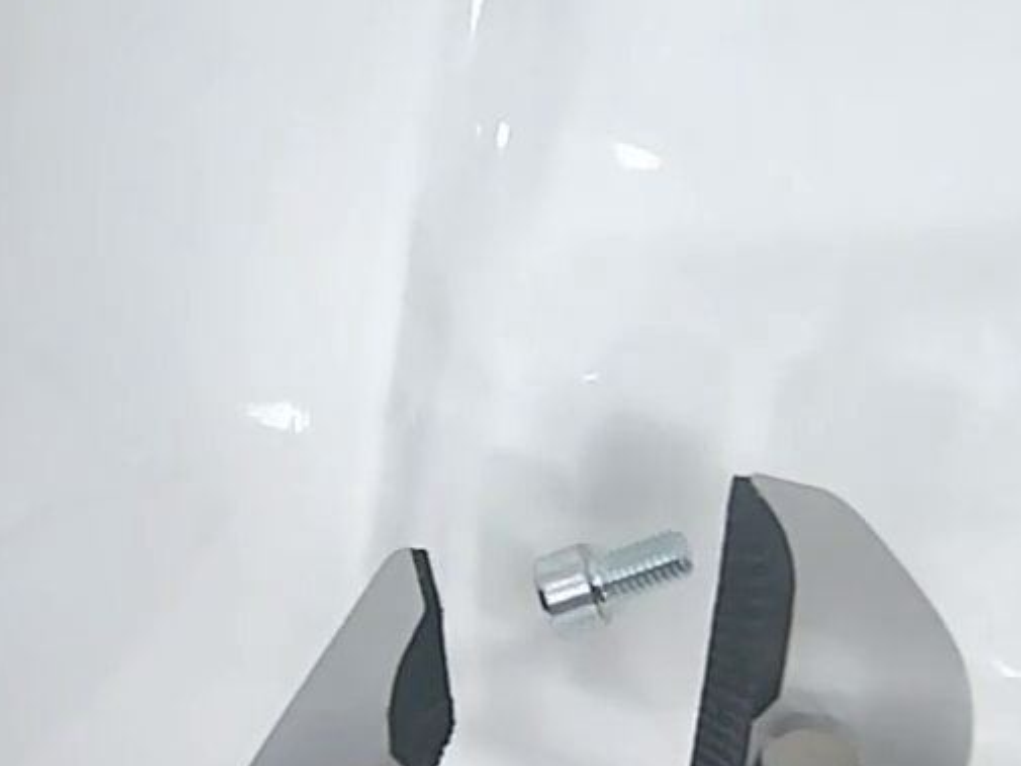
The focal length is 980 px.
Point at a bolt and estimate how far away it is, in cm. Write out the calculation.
Pixel: (611, 585)
Endpoints: (536, 595), (690, 553)
Apparent span = √((690 − 536)² + (595 − 553)²) = 160 px
Physical span ≈ 2.4 cm
Depth = focal length × physical span ÷ apparent span = 980 × 2.4 ÷ 160 = 14.7 cm
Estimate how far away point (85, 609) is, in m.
0.17
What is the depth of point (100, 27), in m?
0.12
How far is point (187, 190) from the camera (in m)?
0.13
